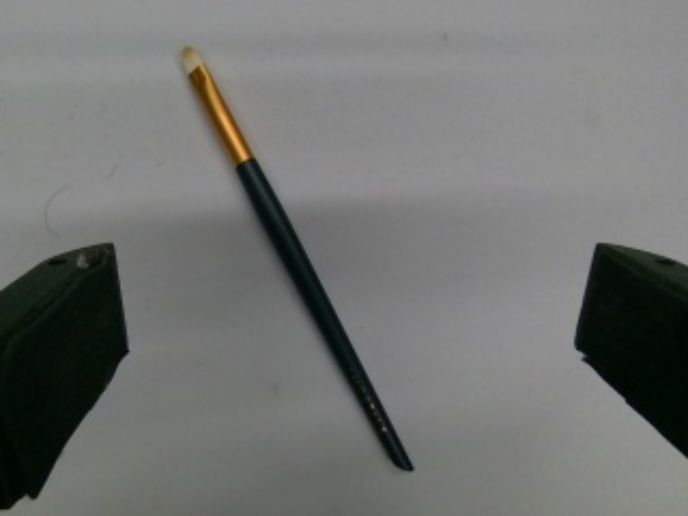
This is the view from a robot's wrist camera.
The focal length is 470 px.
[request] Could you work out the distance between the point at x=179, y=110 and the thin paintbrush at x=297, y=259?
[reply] 62 millimeters
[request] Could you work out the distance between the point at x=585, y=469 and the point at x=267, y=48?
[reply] 182 millimeters
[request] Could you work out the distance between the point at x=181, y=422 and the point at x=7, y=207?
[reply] 84 millimeters
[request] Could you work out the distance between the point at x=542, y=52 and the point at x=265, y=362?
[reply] 155 millimeters
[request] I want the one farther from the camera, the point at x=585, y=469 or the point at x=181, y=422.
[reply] the point at x=585, y=469
